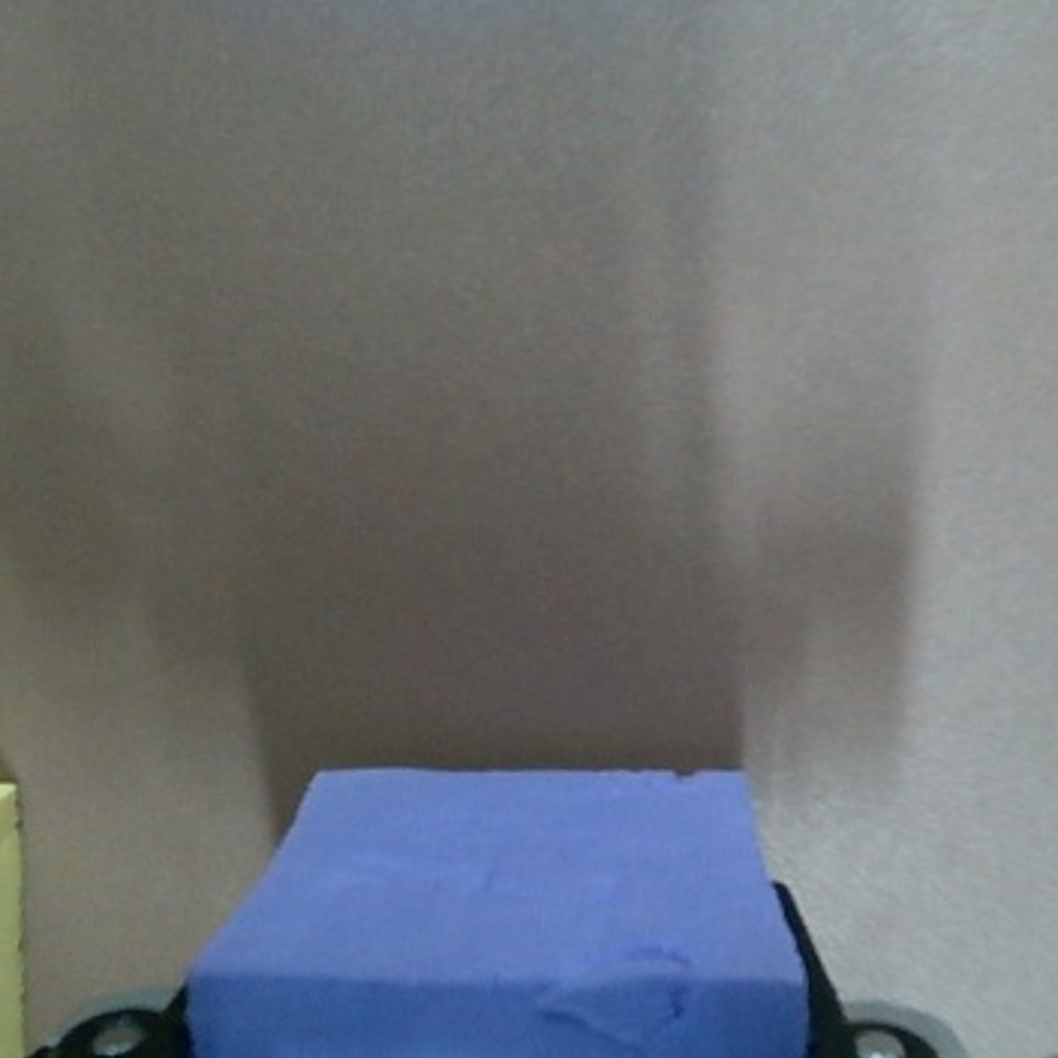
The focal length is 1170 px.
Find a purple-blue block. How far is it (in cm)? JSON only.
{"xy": [503, 999], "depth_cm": 11.4}
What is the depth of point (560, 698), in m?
0.173
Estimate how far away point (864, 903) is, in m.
0.176
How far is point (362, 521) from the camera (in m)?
0.170
